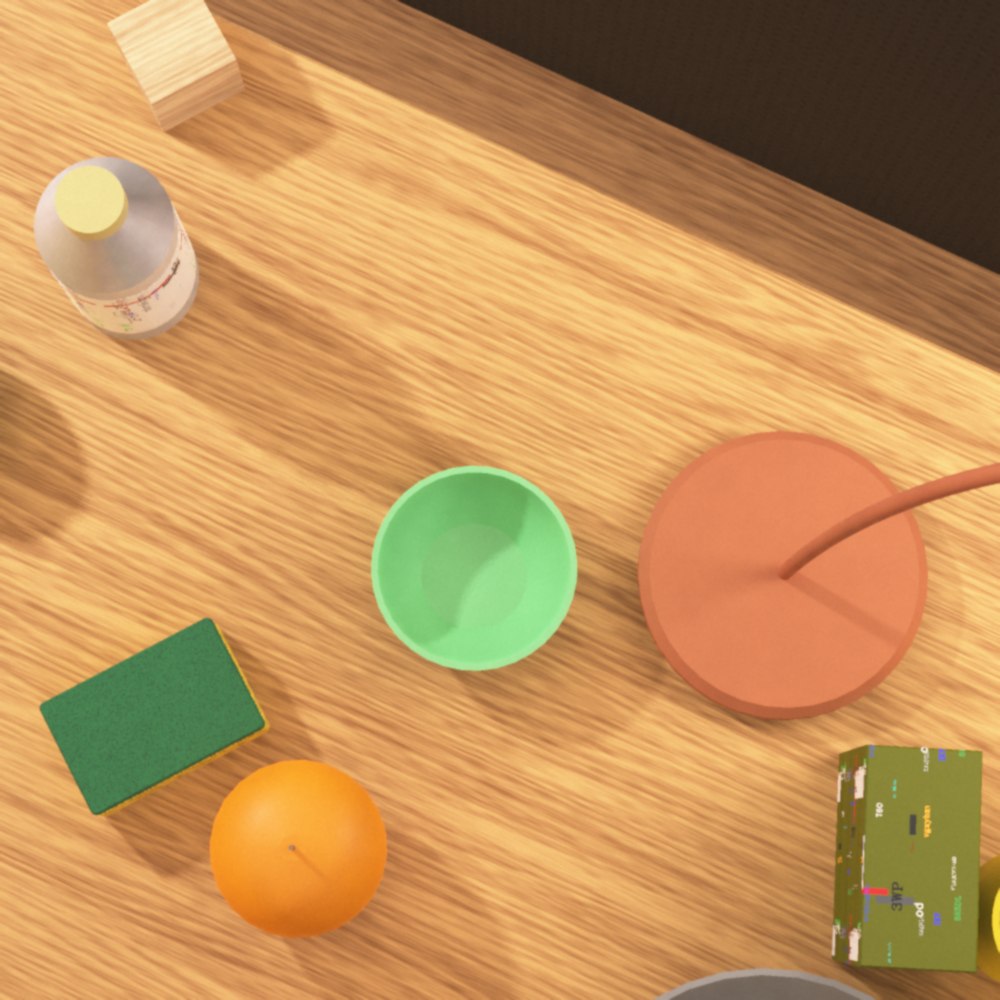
the bottle seen at (117, 247) distance from lens: 109 centimeters.
the bowl seen at (474, 568) distance from lens: 118 centimeters.
the box seen at (908, 858) distance from lens: 108 centimeters.
the block seen at (177, 58) distance from lens: 118 centimeters.
the spot at pixel (511, 848) distance from lens: 117 centimeters.
the spot at pixel (139, 653) distance from lens: 115 centimeters.
